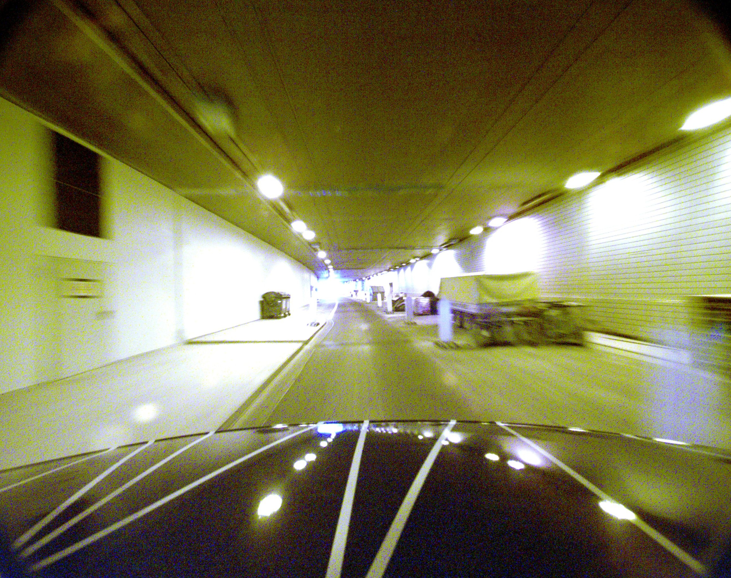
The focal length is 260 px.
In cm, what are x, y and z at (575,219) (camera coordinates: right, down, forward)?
(634, -220, 781)

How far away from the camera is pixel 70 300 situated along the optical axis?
450 cm

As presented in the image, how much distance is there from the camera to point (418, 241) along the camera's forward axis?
15505 mm

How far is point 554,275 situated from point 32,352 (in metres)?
12.6

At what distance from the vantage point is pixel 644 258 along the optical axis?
5947 millimetres

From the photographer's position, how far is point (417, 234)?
13278mm

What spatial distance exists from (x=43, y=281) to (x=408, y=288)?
2796 centimetres

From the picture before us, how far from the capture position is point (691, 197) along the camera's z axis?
5.09m

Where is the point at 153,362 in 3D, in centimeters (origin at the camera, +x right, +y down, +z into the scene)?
(-483, 160, 581)

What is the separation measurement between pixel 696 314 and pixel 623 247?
2817mm

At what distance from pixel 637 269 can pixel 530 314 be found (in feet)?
8.37

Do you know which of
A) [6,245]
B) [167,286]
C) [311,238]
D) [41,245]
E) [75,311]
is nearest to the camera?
[6,245]

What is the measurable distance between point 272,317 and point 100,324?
8989mm

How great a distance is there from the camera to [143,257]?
6.07 metres

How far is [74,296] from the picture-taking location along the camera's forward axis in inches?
179

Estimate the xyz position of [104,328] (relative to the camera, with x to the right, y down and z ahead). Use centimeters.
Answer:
(-518, 72, 507)

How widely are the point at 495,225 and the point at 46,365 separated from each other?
1349 centimetres

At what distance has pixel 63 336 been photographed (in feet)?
14.3

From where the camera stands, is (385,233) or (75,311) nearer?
(75,311)

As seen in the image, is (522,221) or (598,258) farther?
(522,221)

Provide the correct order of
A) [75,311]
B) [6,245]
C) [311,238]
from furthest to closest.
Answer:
[311,238] → [75,311] → [6,245]

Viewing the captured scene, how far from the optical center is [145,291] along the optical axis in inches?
241

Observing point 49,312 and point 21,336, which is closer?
point 21,336
